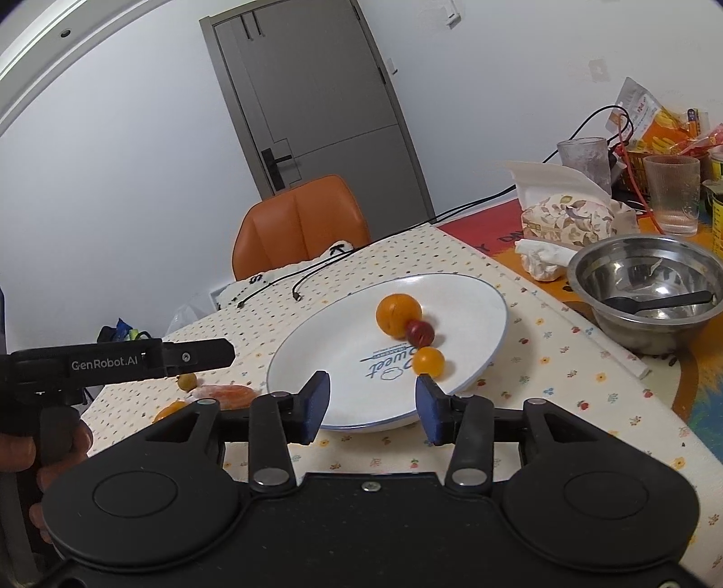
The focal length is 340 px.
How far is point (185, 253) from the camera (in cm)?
171.6
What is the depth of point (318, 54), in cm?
150.7
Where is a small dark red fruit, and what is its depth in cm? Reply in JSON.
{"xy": [420, 333], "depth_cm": 28.7}
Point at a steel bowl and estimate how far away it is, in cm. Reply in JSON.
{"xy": [650, 294], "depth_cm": 22.0}
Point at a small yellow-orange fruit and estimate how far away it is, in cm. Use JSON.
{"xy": [427, 361], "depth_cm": 24.9}
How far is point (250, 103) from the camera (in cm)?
152.5
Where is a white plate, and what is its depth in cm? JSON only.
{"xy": [478, 312], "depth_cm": 28.1}
